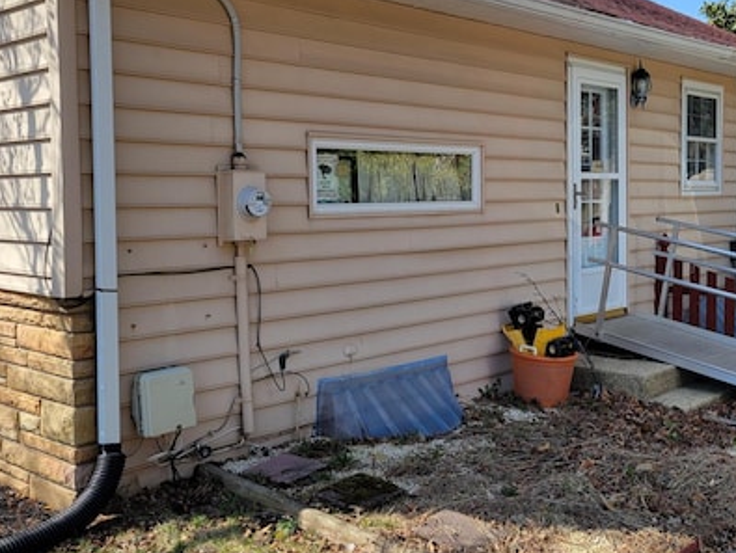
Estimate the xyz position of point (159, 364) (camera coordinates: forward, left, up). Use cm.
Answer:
(415, 104, -44)

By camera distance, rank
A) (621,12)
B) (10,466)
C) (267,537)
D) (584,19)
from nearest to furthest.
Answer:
1. (267,537)
2. (10,466)
3. (584,19)
4. (621,12)

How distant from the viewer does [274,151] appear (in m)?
4.53

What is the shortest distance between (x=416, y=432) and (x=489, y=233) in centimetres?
163

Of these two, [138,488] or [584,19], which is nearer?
[138,488]

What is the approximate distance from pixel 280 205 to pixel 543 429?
84.3 inches

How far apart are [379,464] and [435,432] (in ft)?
2.65

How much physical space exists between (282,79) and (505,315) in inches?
98.5

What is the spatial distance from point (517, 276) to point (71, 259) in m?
3.34

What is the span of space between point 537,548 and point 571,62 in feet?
14.1

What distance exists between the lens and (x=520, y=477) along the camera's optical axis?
13.4 feet

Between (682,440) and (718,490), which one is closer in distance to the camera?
(718,490)

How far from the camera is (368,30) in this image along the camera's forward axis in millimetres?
4915

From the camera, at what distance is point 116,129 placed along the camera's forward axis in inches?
154

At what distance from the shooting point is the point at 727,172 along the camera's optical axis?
322 inches

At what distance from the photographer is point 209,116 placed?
426cm

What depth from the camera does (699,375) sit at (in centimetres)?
582

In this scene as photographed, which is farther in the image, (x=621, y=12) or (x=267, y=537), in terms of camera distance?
(x=621, y=12)

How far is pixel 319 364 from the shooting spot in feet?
15.8

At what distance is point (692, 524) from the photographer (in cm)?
352

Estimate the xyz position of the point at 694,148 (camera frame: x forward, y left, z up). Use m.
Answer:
(7.75, -3.36, 1.32)

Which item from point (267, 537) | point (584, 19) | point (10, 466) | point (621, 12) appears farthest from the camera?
point (621, 12)

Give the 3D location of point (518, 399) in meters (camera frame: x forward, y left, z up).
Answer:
(5.65, -1.09, -0.89)
